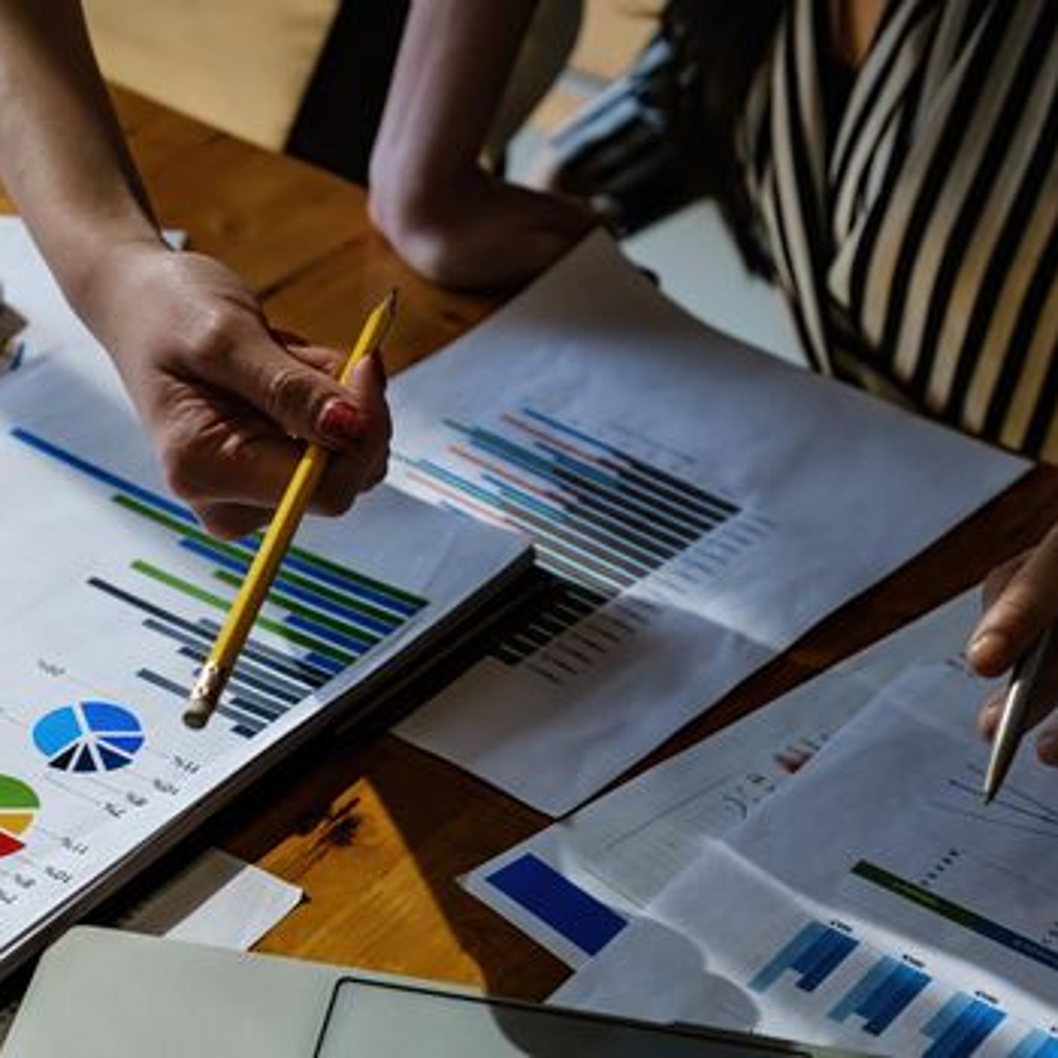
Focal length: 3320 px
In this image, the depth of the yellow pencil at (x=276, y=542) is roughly 1.20 m.
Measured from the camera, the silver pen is 1.18 m away.
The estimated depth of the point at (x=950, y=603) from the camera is 1.35 m.
